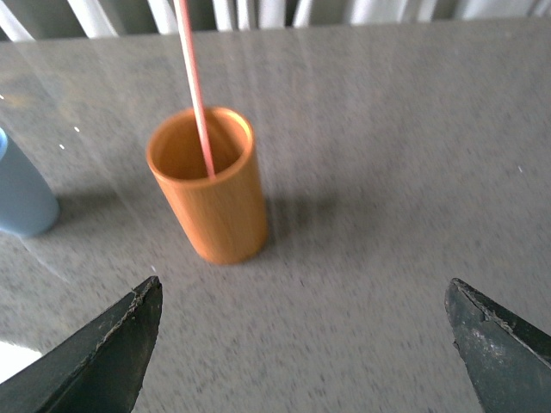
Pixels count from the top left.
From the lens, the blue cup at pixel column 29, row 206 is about thirty-four centimetres away.
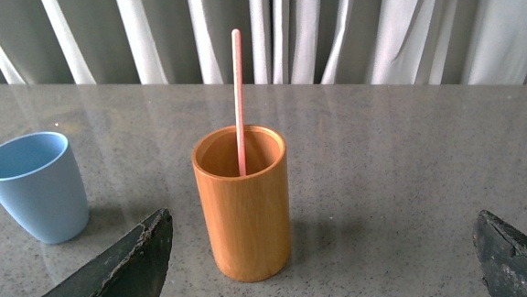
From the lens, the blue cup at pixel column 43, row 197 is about thirty-five centimetres away.
